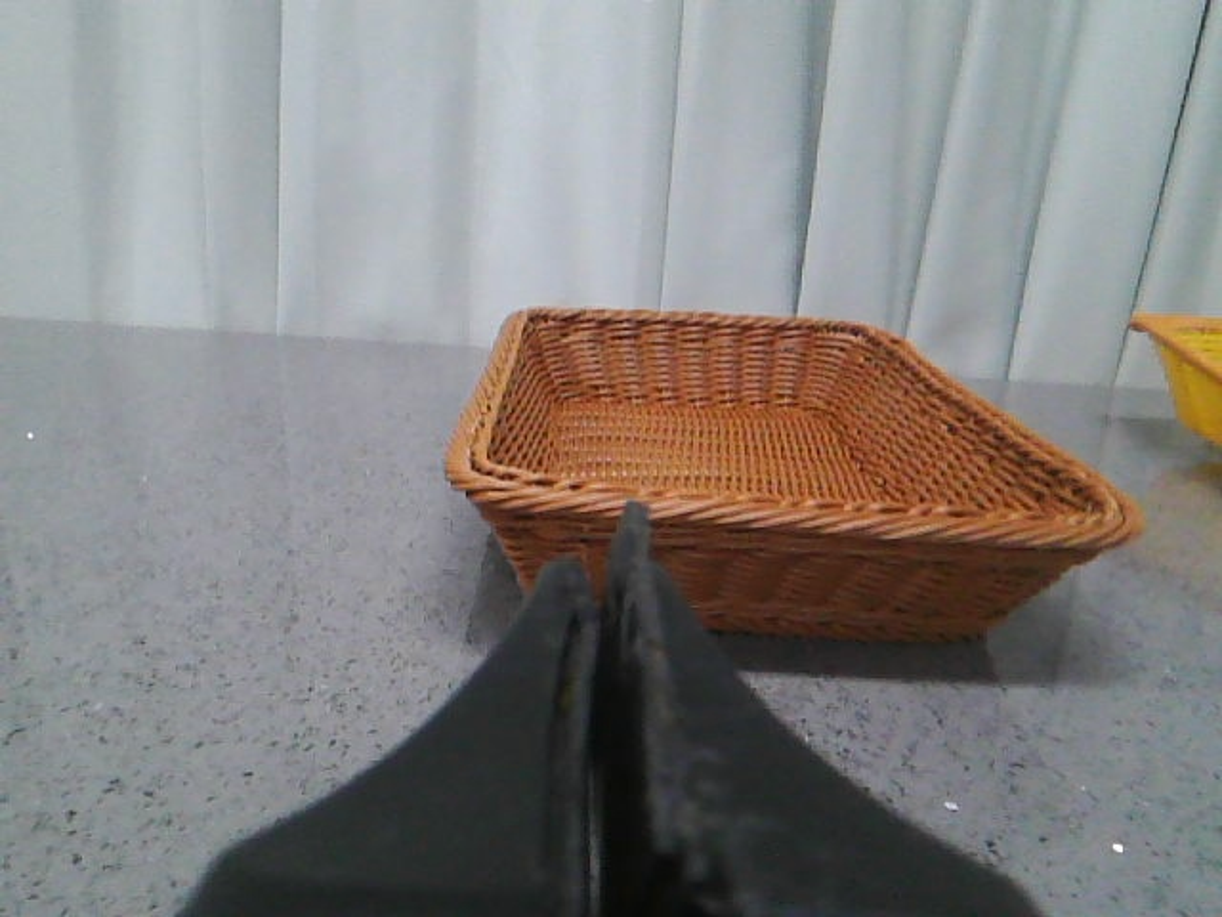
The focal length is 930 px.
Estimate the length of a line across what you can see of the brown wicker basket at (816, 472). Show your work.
True size ≈ 24.0 cm
Edges: (449, 453), (1130, 499)
Size in the image = √((1130 - 449)² + (499 - 453)²) = 683 px
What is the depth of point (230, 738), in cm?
27.7
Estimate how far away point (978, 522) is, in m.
0.30
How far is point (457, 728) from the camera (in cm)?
7.9
